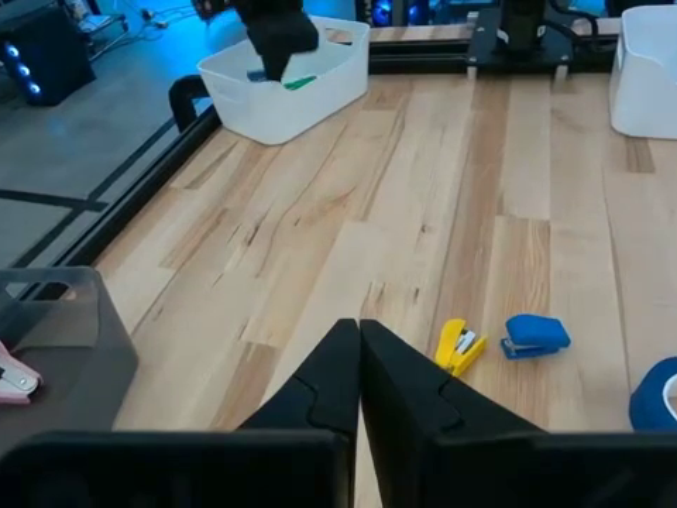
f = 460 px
(1) how long the small blue stapler in real life
Solution: It's about 1.5 inches long.
(2) What gripper opening do I need for the small blue stapler?
Solution: roughly 1.0 inches
